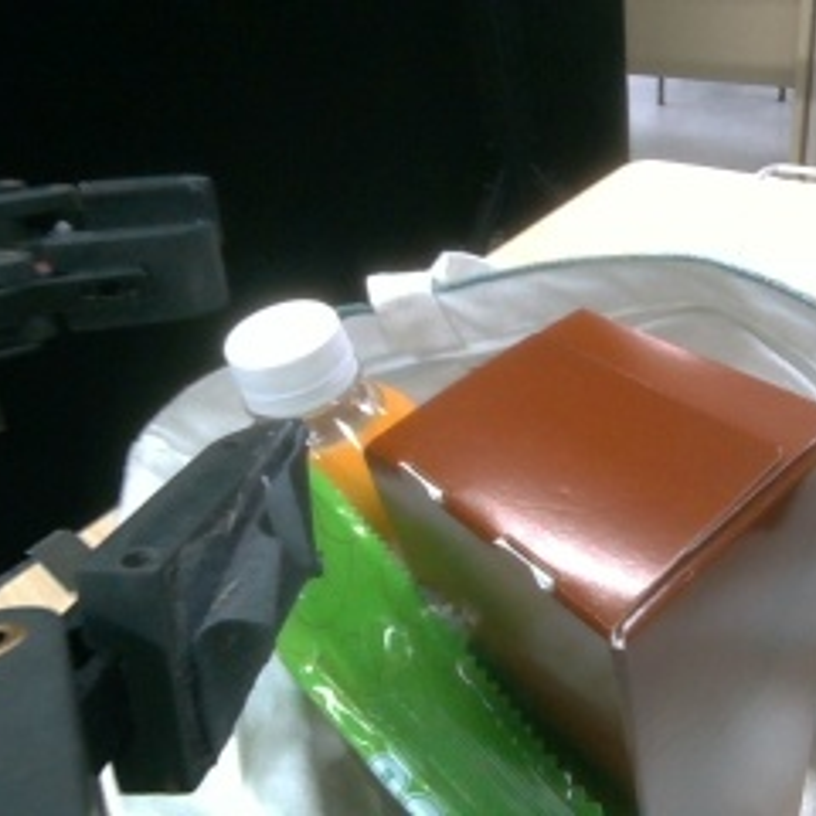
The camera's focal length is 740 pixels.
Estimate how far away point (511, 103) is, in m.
1.46
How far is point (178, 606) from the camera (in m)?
0.07
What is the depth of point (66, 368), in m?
1.09
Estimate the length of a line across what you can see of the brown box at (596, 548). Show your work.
True size: about 6.7 cm
Edges: (567, 741), (630, 331)
Apparent size = sqrt((630 - 567)^2 + (741 - 331)^2) = 415 px
